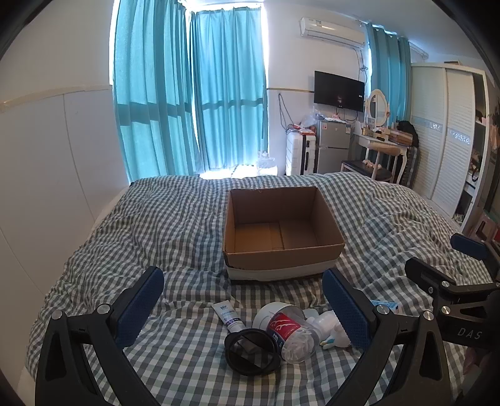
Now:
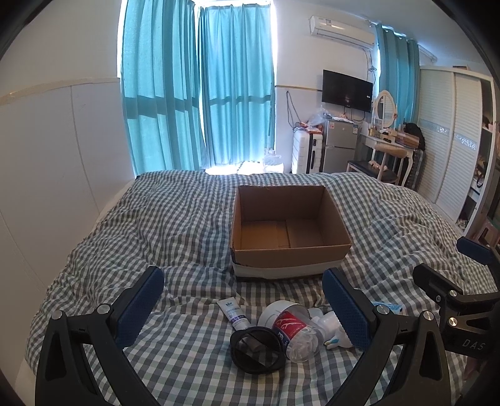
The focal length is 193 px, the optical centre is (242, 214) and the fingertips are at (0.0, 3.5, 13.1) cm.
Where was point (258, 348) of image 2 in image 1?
[253, 350]
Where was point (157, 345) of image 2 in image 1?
[153, 349]
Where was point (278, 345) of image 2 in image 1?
[272, 346]
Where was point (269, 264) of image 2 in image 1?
[262, 267]
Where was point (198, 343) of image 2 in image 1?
[193, 346]
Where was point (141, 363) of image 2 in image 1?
[137, 366]
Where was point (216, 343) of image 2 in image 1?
[211, 346]
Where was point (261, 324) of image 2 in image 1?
[255, 326]
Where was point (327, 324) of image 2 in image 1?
[323, 324]
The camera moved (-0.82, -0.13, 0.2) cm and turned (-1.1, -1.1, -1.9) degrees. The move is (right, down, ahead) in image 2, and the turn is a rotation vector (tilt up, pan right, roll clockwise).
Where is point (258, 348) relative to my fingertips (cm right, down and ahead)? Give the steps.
Match in image 1: (253, 350)
Lens distortion: too large to triangulate
Estimated depth ≈ 22.2 cm
Right of the camera ≈ 2.2 cm
Down from the camera ≈ 18.9 cm
From the fingertips = (right, down, depth) − fingertips = (2.2, 18.9, 22.2) − (0.0, 3.5, 13.1) = (2.2, 15.4, 9.1) cm
Between the fingers? no
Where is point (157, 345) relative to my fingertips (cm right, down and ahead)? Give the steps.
Match in image 1: (153, 349)
Lens distortion: too large to triangulate
Estimated depth ≈ 19.0 cm
Right of the camera ≈ -11.2 cm
Down from the camera ≈ 17.2 cm
From the fingertips = (right, down, depth) − fingertips = (-11.2, 17.2, 19.0) − (0.0, 3.5, 13.1) = (-11.2, 13.7, 5.9) cm
Between the fingers? no
